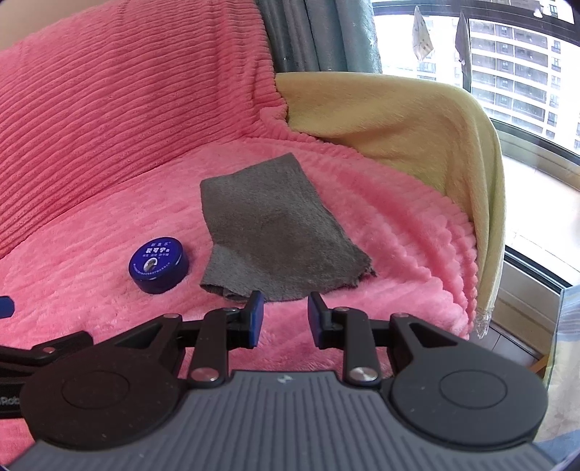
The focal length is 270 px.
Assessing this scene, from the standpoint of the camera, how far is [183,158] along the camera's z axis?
0.546 m

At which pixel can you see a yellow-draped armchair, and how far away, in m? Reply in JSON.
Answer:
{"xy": [416, 120], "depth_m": 0.333}

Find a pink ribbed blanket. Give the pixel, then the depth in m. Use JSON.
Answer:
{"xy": [90, 108], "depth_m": 0.381}

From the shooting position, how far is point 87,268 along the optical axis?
11.51 inches

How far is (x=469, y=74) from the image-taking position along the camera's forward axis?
1214 millimetres

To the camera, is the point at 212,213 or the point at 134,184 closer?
the point at 212,213

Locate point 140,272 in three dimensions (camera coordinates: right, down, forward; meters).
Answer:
(-0.146, 0.041, 0.250)

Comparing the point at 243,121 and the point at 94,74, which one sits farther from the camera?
the point at 243,121

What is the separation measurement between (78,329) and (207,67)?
0.551m

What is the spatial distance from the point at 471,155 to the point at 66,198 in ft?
2.277

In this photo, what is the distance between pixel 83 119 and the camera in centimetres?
38.1

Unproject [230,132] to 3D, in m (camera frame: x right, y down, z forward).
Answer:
(-0.122, -0.231, 0.593)

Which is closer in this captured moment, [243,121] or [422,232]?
[422,232]

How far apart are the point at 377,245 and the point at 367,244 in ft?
0.037

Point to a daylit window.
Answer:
(514,65)

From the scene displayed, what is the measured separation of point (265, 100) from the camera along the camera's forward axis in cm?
56.0

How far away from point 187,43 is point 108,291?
508 millimetres

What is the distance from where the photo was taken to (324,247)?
0.809 ft

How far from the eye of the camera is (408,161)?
1.285 ft

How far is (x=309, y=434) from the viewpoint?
39 millimetres
